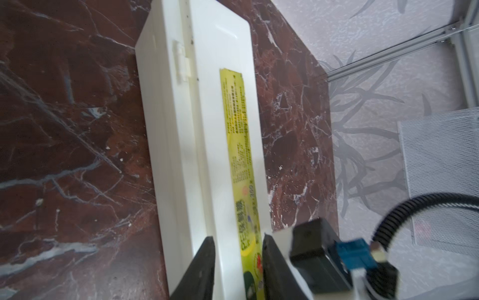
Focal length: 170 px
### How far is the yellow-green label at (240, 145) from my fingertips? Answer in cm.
approximately 8.5 cm

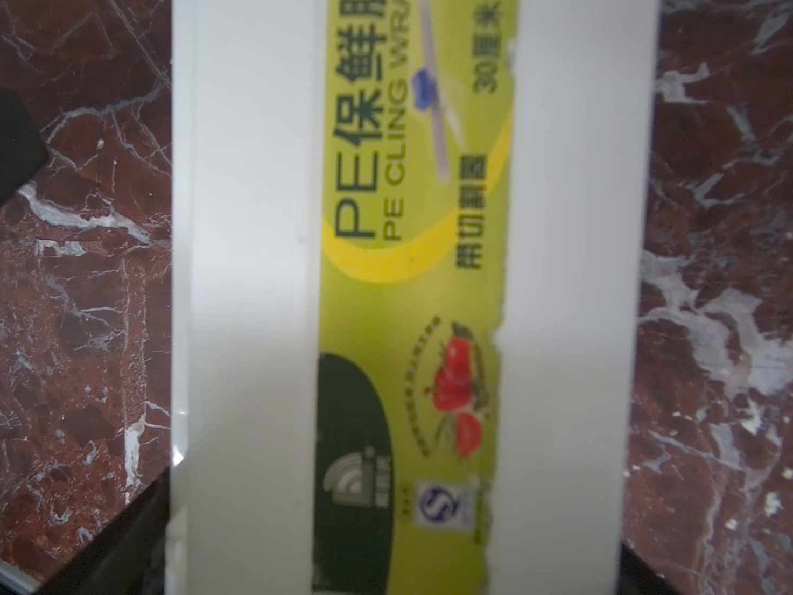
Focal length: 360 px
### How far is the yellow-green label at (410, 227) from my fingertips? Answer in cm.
approximately 6.7 cm

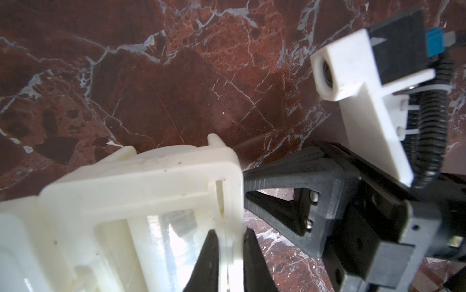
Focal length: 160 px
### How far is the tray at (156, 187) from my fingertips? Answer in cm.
approximately 5.1 cm

